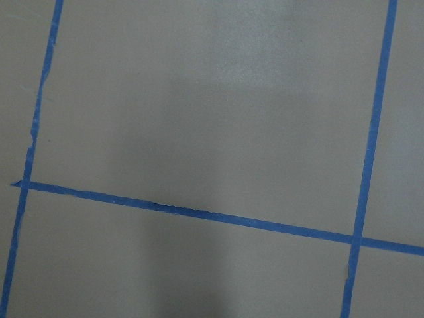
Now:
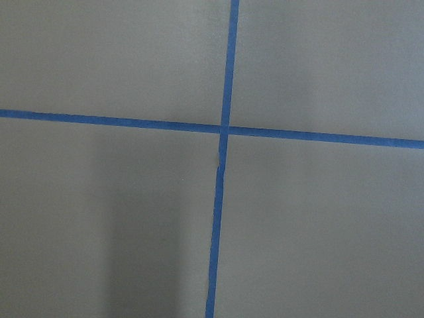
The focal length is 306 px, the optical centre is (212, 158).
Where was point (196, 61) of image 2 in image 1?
[330, 164]
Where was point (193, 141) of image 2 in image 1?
[321, 249]
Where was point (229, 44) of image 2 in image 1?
[367, 148]
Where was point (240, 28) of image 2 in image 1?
[380, 132]
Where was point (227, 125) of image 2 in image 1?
[360, 236]
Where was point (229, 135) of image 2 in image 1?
[361, 247]
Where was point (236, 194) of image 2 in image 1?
[363, 309]
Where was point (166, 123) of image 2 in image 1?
[294, 227]
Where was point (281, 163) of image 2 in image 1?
[414, 281]
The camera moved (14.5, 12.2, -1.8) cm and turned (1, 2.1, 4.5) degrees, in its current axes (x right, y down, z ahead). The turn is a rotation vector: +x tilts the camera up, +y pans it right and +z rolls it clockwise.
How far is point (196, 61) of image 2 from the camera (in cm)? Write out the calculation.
Match in image 1: (330, 164)
Lens distortion: small
With the camera's turn undone = (330, 164) rotated by (-1, -2.1, -4.5) degrees = (318, 161)
Disparity in x = 318 - 196 = 122 px
Pixels from centre = 318 - 212 = 106 px
Depth = (focal length × move right - pixels from centre × move ahead) / disparity = (306 × 14.5 - 106 × (-1.8)) / 122 = (4437 - (-190.8)) / 122 = 4627.8 / 122 = 37.9 cm
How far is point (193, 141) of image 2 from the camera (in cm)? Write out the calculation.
Match in image 1: (321, 249)
Lens distortion: small
With the camera's turn undone = (321, 249) rotated by (-1, -2.1, -4.5) degrees = (316, 245)
Disparity in x = 316 - 193 = 123 px
Pixels from centre = 316 - 212 = 104 px
Depth = (focal length × move right - pixels from centre × move ahead) / disparity = (306 × 14.5 - 104 × (-1.8)) / 123 = (4437 - (-187.2)) / 123 = 4624.2 / 123 = 37.6 cm
